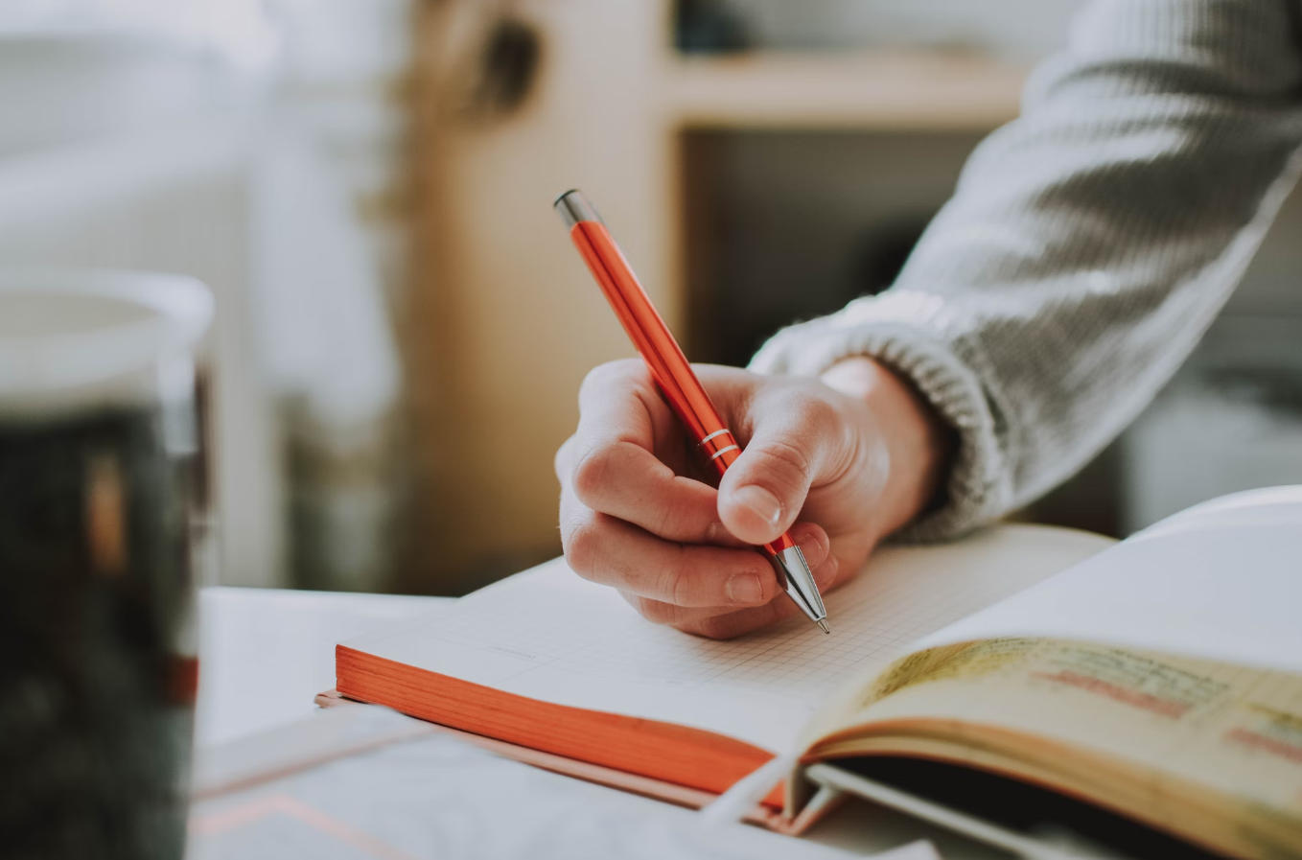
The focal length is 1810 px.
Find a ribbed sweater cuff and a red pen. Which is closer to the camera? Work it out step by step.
Ribbed sweater cuff: at (930, 371), depth ≈ 56.8 cm
Red pen: at (675, 378), depth ≈ 49.0 cm
Comparison: 49.0 < 56.8
Closer to the camera: red pen
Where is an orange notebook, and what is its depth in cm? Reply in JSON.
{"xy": [662, 675], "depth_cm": 44.4}
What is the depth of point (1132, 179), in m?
0.646
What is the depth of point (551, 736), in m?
0.427
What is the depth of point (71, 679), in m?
0.306
